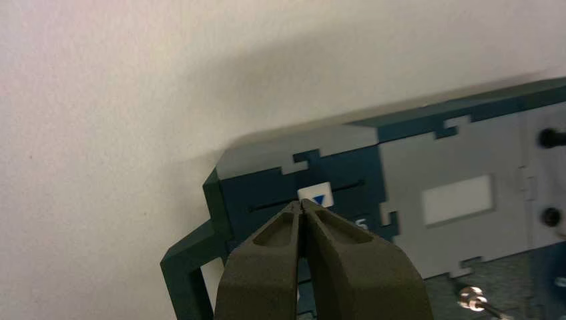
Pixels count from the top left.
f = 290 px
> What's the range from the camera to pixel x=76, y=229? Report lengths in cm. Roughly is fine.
25 centimetres
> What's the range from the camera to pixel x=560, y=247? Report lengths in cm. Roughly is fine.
20 centimetres
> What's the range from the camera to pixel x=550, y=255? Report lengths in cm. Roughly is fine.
20 centimetres
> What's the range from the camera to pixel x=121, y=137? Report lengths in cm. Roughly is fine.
24 centimetres
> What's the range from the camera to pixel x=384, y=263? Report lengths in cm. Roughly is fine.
8 centimetres
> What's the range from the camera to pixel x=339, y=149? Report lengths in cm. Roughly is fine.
17 centimetres
